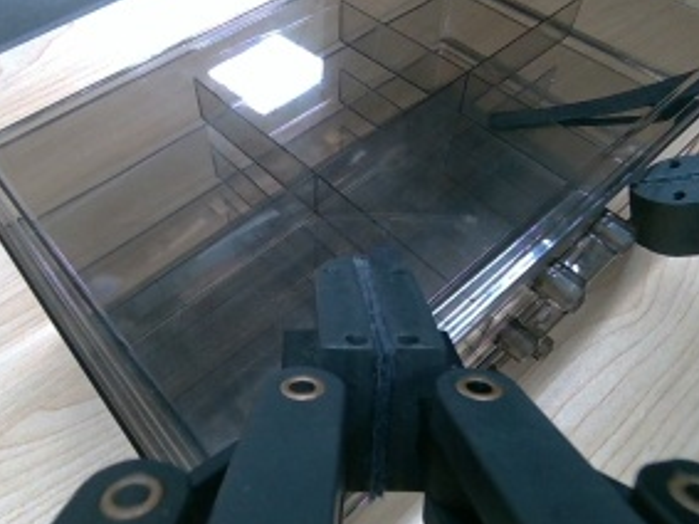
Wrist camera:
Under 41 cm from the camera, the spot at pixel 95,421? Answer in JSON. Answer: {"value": true}
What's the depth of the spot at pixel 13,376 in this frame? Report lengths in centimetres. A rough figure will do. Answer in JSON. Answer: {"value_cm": 21}
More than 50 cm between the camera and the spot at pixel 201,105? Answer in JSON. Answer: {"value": false}
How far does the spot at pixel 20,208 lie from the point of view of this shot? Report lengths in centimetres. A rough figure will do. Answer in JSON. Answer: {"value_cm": 13}
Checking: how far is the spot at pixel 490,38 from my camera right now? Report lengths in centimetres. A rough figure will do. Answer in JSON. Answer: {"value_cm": 26}
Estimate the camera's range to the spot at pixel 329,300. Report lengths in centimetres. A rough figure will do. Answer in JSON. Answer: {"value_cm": 9}
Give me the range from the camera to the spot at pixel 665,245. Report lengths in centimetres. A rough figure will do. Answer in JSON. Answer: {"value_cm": 16}
